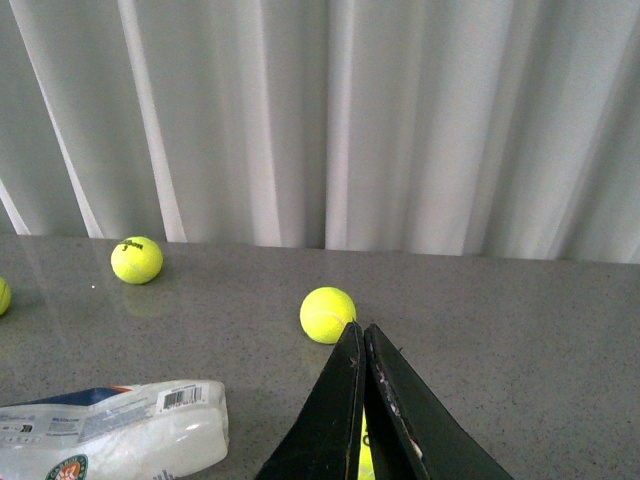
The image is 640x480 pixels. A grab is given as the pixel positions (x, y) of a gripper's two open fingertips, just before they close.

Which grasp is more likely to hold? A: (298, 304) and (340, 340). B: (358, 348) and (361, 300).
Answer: A

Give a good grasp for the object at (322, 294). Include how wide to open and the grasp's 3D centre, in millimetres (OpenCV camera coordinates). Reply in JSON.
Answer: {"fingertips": [[292, 311], [361, 326]], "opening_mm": 88, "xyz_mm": [8, 89, 483]}

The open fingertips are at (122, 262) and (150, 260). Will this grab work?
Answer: No

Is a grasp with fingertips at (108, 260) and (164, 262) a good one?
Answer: Yes

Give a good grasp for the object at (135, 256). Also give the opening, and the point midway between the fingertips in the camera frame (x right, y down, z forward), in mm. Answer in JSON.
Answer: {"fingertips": [[112, 275], [162, 247]], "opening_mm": 90, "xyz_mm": [-268, 24, 586]}

